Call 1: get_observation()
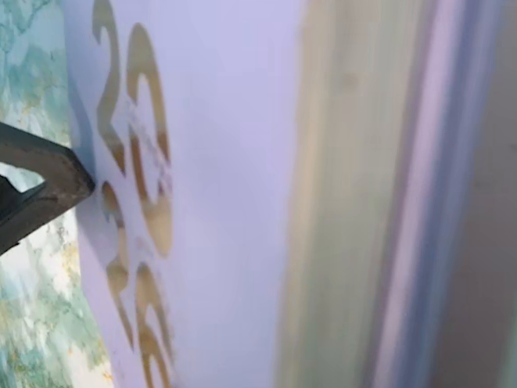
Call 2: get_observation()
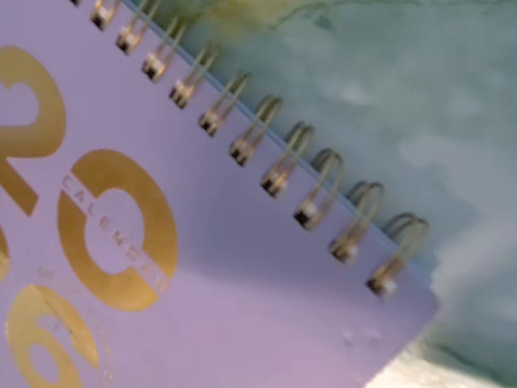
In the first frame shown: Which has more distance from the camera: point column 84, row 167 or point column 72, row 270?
point column 72, row 270

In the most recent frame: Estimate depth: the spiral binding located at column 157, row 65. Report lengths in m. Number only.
0.107

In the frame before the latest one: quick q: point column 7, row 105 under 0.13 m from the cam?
Nope.

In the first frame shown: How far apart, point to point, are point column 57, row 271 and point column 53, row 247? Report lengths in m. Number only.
0.012

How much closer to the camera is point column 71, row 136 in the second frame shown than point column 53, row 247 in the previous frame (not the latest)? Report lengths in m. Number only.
0.146

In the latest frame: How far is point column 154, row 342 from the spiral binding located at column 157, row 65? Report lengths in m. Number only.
0.059

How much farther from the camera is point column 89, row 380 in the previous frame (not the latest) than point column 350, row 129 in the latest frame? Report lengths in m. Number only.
0.150

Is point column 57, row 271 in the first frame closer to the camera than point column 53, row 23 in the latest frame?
Nope.

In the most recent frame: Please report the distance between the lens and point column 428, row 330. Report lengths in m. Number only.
0.110

